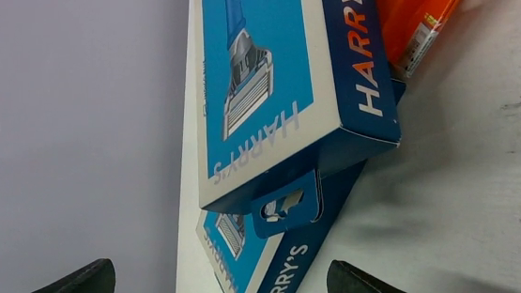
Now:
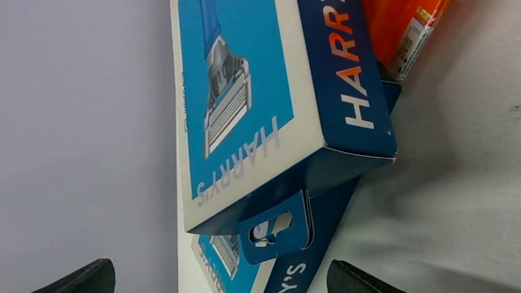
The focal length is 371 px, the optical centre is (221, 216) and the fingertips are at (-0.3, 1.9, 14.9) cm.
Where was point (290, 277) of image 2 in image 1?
[292, 257]
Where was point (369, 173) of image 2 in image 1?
[374, 159]
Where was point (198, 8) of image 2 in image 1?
[223, 2]
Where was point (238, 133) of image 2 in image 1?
[258, 117]
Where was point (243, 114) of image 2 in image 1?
[264, 100]
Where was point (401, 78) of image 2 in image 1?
[407, 75]
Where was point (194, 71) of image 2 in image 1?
[216, 61]
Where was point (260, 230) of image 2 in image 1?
[271, 207]
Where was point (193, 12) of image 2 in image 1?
[218, 6]
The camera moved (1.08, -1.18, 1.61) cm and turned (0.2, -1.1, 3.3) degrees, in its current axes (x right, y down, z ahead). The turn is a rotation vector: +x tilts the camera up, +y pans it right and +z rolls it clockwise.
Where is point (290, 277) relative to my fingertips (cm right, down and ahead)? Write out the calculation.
Match in image 1: (292, 257)
Lens distortion: small
Without the rotation = (292, 257) rotated by (-0.2, 1.1, -3.3) degrees = (302, 254)
Disparity in y = 254 - 277 = -23 px
Pixels from centre = 254 - 216 = 38 px
Depth = (focal length * move down - pixels from centre * move ahead) / disparity = (371 * (-1.18) - 38 * 1.61) / (-23) = (-437.78 - 61.18) / (-23) = -498.96 / (-23) = 21.7 cm
Right of the camera = (x - centre x) * depth / focal length = (290 - 221) * 21.7 / 371 = 4.0 cm
Down from the camera = (y - centre y) * depth / focal length = (277 - 216) * 21.7 / 371 = 3.6 cm
Offset = (right, down, depth) - fingertips = (4.0, 3.6, 21.7) - (-0.3, 1.9, 14.9) = (4.3, 1.7, 6.8) cm
Between the fingers? no
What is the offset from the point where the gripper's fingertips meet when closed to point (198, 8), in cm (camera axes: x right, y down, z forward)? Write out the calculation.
Match in image 1: (223, 2)
Lens distortion: small
Without the rotation = (223, 2) rotated by (-0.2, 1.1, -3.3) degrees = (218, 4)
Disparity in x = 218 - 198 = 20 px
Pixels from centre = 218 - 221 = -3 px
Depth = (focal length * move right - pixels from centre * move ahead) / disparity = (371 * 1.08 - (-3) * 1.61) / 20 = (400.68 - (-4.83)) / 20 = 405.51 / 20 = 20.3 cm
Right of the camera = (x - centre x) * depth / focal length = (198 - 221) * 20.3 / 371 = -1.3 cm
Down from the camera = (y - centre y) * depth / focal length = (8 - 216) * 20.3 / 371 = -11.4 cm
Offset = (right, down, depth) - fingertips = (-1.3, -11.4, 20.3) - (-0.3, 1.9, 14.9) = (-1.0, -13.3, 5.4) cm
Between the fingers? no
